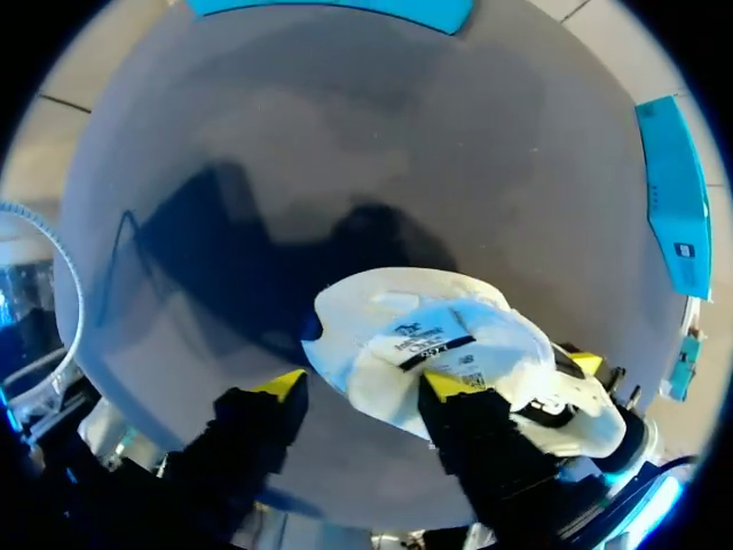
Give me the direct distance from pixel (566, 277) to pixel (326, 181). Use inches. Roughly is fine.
9 in
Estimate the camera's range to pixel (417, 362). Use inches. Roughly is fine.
4 in
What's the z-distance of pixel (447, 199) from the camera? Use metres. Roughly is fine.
0.17 m
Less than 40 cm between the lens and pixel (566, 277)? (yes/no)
Yes
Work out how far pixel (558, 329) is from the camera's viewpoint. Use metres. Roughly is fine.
0.19 m
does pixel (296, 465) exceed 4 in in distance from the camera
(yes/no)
Yes
